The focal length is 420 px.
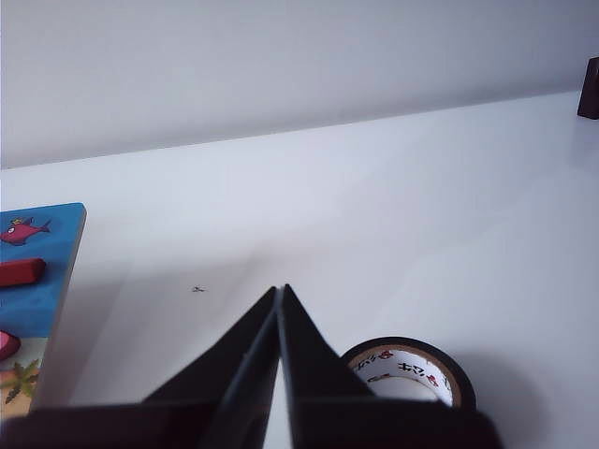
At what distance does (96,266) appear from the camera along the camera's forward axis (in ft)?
1.080

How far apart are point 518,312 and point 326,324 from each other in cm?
11.0

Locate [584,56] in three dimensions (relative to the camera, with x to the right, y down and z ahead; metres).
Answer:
(0.355, -0.212, 0.541)

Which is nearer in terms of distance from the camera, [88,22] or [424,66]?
[88,22]

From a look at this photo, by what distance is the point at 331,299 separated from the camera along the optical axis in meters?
0.270

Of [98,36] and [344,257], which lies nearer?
[344,257]

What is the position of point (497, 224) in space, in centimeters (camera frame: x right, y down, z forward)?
(14.3, 0.1, 31.7)

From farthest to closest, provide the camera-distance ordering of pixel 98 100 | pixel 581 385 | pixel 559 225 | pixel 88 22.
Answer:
pixel 98 100 → pixel 88 22 → pixel 559 225 → pixel 581 385

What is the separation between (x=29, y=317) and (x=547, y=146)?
44.4cm

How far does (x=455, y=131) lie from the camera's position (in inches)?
18.59

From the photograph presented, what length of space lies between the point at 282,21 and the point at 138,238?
0.297m

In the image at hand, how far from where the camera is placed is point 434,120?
50.7 centimetres

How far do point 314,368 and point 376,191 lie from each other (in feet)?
1.037

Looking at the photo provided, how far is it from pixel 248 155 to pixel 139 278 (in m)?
0.213

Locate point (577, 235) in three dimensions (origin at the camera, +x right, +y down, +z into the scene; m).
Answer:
(0.189, 0.008, 0.297)

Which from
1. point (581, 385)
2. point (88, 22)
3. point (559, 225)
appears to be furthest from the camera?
point (88, 22)

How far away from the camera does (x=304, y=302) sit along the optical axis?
0.270m

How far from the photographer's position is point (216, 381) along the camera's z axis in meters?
0.070

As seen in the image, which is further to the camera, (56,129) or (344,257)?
(56,129)

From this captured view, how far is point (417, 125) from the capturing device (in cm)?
49.8

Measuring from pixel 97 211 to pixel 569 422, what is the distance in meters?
0.393

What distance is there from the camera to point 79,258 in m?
0.341

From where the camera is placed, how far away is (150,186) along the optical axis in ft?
1.436
